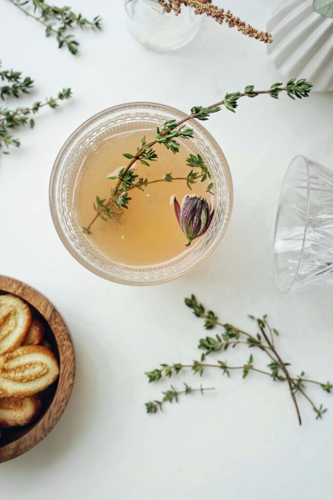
the purple flower bud real width: 1.9 cm
the clear drinking glass at pixel column 71, row 173 real width: 9.8 cm
measured depth of the thyme sprig at pixel column 184, row 132: 34.0 cm
est. length of the thyme sprig at pixel column 184, row 132: 12.8 cm
